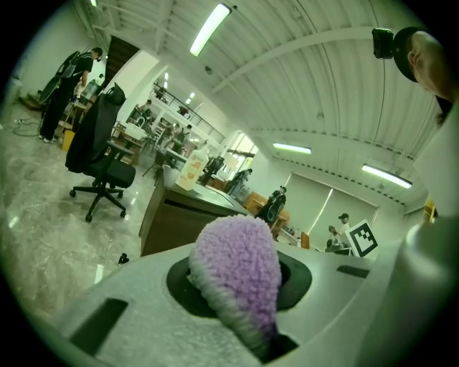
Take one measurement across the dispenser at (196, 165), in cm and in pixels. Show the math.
Physical span ≈ 10.6 cm
Edges: (187, 160), (203, 169)
Span in pixels = √((203 - 187)² + (169 - 160)²) = 18 px
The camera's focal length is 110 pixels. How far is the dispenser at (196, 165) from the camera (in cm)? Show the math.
Depth = focal length × physical span / span in pixels = 110 × 10.6 / 18 = 64.8 cm
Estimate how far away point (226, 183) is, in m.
5.104
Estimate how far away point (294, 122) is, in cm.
229.5
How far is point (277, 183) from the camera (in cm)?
476.4
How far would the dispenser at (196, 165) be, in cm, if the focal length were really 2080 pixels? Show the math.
Depth = focal length × physical span / span in pixels = 2080 × 10.6 / 18 = 1224.9 cm
